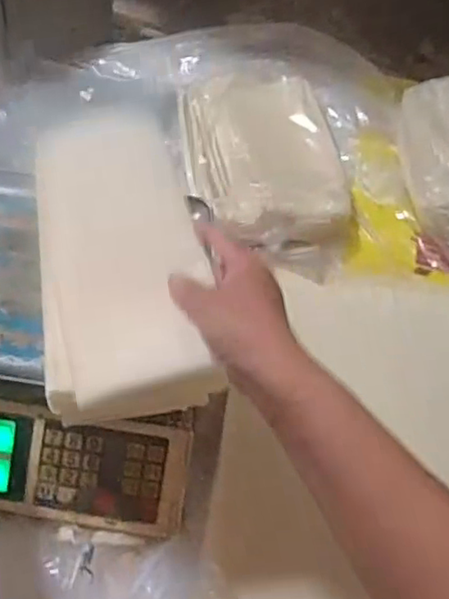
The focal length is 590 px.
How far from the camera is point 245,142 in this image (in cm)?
76.1

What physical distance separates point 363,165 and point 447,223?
148mm

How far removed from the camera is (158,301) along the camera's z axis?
0.45 meters

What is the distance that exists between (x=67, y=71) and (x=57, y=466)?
0.62 meters

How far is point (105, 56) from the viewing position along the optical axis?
2.952 ft

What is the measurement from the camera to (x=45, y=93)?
2.712 feet

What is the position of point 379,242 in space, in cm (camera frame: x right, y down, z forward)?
(18.2, -7.3, 76.6)

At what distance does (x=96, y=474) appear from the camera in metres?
0.49

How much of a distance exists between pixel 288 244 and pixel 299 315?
8.7 centimetres

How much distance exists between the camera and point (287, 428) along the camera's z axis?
1.142 ft

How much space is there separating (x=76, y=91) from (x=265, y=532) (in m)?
0.66

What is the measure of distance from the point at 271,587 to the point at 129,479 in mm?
148

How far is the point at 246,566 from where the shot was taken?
516 millimetres

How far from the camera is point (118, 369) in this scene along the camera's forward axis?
414 millimetres

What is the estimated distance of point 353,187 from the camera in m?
0.80

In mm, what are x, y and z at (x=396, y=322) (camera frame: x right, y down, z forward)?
(180, 23, 690)

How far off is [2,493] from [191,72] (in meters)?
0.67

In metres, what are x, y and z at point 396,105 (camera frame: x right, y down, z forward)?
(0.240, -0.285, 0.903)
